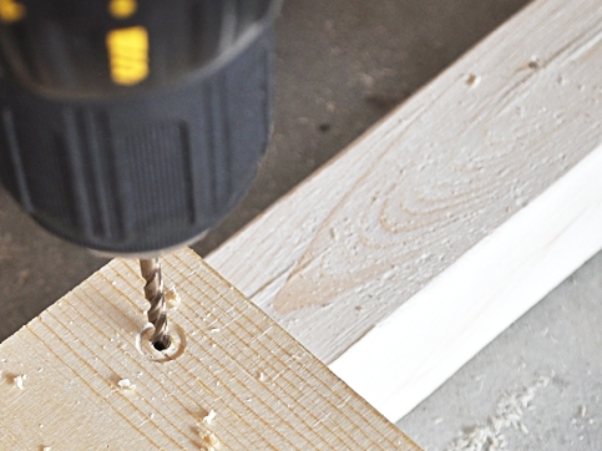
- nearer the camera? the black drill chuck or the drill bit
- The black drill chuck
